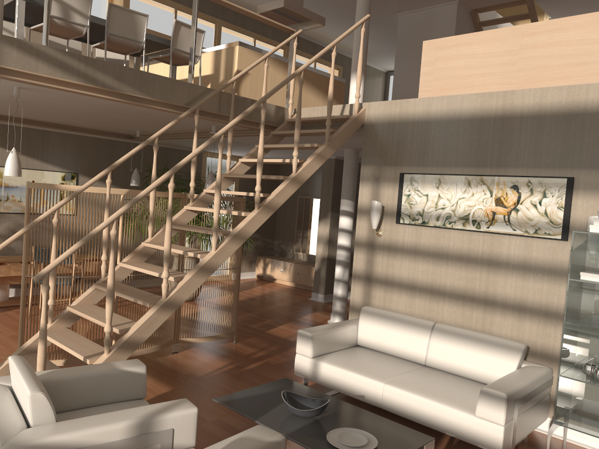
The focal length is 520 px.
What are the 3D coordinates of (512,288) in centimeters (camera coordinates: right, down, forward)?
(175, 53, 425)

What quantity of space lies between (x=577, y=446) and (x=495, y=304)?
1174 mm

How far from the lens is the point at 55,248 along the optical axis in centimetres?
406

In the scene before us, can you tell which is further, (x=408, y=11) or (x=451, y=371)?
(x=408, y=11)

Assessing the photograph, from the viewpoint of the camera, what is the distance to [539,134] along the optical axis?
4.13 metres

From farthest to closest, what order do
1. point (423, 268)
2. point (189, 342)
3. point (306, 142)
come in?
point (306, 142) → point (189, 342) → point (423, 268)

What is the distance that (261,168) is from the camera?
170 inches

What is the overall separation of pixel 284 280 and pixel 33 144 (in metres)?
4.94

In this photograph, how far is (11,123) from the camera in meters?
7.00

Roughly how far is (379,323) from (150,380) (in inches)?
81.3

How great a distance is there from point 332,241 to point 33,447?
21.8ft

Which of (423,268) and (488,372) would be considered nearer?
(488,372)

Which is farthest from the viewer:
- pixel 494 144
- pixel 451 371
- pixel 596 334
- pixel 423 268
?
pixel 423 268

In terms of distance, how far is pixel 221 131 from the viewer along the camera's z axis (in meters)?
3.99

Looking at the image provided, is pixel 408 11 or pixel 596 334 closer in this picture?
pixel 596 334

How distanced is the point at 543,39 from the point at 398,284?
2470 millimetres

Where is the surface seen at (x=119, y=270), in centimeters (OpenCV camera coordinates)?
(-155, 39, 446)

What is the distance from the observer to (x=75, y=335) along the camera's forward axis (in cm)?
395

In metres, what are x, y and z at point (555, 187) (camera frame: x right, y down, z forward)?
(1.99, -0.29, 4.03)

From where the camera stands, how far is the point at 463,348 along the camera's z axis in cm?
403

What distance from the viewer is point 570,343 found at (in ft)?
11.6

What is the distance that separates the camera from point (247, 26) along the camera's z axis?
389 inches

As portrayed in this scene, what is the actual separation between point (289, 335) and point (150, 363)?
1.89m
